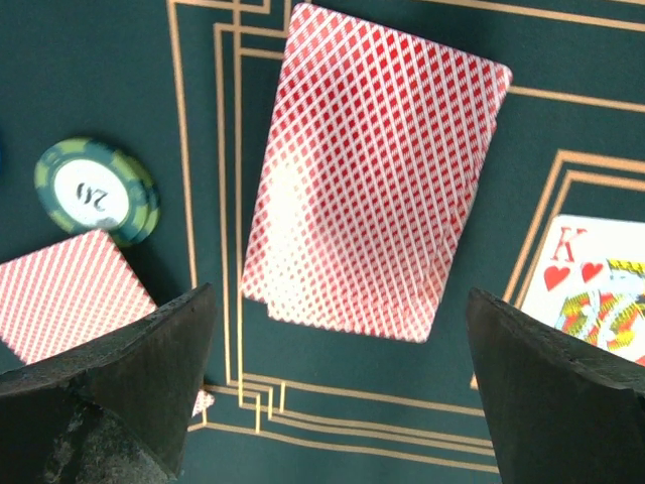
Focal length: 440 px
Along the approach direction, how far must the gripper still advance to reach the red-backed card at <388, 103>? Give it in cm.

3.1 centimeters.

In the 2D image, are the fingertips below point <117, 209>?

Yes.

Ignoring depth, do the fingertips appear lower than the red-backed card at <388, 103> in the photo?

Yes.

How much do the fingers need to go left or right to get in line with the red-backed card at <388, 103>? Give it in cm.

Right by 1.4 centimeters.

